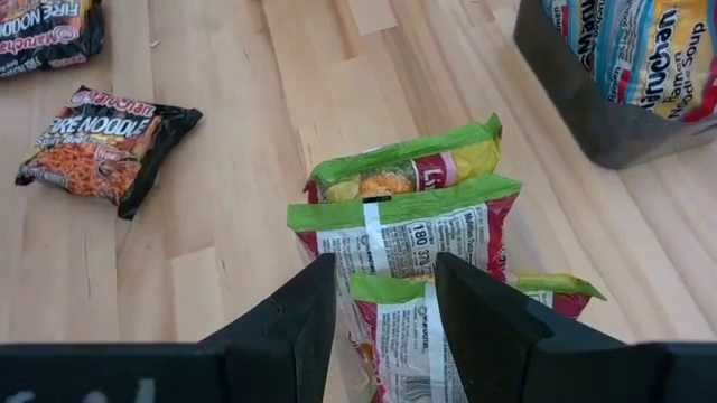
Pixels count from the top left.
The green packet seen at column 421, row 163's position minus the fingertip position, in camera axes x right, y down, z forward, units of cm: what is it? (2.4, -4.0, 8.0)
